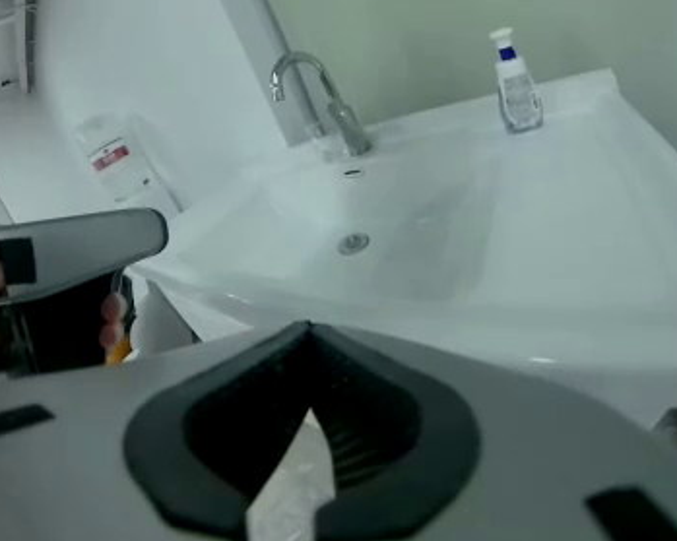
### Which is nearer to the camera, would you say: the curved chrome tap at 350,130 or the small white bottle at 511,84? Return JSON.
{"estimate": "small white bottle"}

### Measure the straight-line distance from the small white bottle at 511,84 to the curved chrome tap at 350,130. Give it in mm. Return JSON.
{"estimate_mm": 330}

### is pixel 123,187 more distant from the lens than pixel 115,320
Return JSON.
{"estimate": true}

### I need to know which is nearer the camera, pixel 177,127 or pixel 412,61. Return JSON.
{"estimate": "pixel 412,61"}

